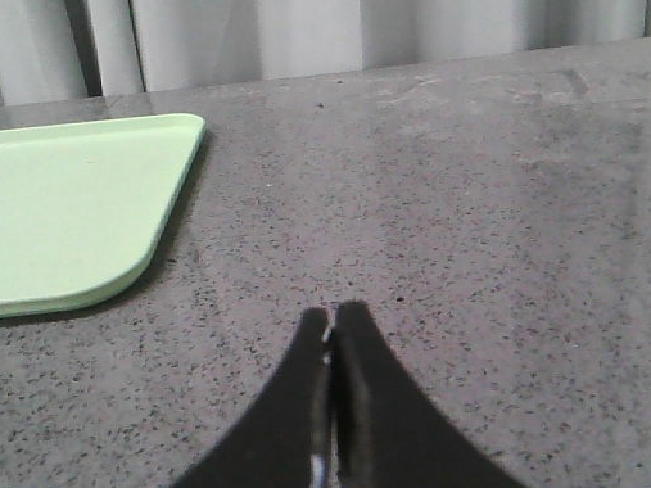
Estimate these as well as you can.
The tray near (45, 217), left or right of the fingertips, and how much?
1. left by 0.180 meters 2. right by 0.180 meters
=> 1.
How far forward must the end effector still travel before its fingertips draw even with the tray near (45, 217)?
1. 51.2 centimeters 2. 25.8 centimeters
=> 2.
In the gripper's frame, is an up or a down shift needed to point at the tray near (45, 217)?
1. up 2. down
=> 2.
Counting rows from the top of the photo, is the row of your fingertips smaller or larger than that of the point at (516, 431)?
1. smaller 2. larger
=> 1.
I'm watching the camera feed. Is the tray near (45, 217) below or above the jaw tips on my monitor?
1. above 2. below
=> 1.
